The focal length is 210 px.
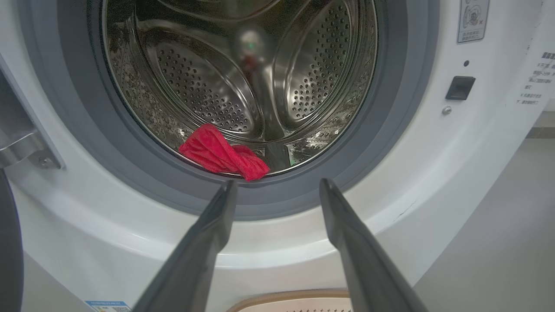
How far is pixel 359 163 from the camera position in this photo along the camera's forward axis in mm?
219

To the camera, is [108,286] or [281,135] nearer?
[108,286]

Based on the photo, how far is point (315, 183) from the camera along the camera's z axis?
9.77 inches

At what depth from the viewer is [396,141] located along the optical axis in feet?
0.692

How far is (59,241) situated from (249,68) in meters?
0.423

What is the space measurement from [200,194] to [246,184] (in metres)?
0.059

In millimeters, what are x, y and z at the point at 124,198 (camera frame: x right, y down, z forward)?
(-164, 52, 221)

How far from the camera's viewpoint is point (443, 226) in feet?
0.869

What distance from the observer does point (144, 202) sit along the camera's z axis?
0.744 ft

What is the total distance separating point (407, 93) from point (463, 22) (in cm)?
6.5

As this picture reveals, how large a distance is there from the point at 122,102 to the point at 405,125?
11.44 inches

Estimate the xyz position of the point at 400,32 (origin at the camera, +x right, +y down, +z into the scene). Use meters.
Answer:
(0.098, -0.094, 0.163)

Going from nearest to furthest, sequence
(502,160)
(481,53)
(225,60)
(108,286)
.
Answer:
1. (481,53)
2. (502,160)
3. (108,286)
4. (225,60)

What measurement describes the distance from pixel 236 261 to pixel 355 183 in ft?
0.610

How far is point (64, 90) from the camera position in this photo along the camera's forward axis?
0.158m

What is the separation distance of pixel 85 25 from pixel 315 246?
0.332 meters

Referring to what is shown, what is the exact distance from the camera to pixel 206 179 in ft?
0.883

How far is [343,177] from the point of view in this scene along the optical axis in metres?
0.227

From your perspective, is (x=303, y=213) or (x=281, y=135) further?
(x=281, y=135)

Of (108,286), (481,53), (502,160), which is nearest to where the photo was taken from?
(481,53)

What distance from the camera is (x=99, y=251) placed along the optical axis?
0.790ft

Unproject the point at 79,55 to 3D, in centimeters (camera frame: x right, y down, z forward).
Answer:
(-16.0, -7.7, 16.2)
